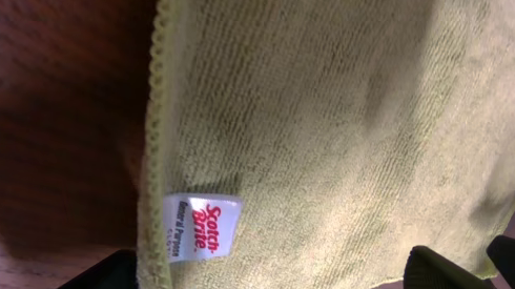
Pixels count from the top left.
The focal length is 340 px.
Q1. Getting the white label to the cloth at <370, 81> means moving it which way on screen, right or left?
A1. right

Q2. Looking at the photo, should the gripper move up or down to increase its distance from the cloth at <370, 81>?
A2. down

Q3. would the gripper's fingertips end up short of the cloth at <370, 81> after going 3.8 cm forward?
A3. yes

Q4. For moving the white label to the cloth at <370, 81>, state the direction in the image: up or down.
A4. up

